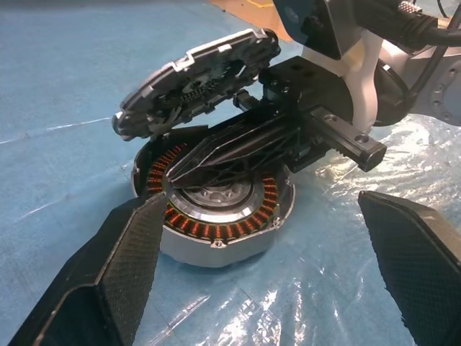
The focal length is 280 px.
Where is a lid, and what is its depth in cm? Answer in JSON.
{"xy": [186, 89], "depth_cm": 12.3}
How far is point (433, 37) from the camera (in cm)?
9.8
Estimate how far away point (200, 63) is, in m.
0.11
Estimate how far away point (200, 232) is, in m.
0.14
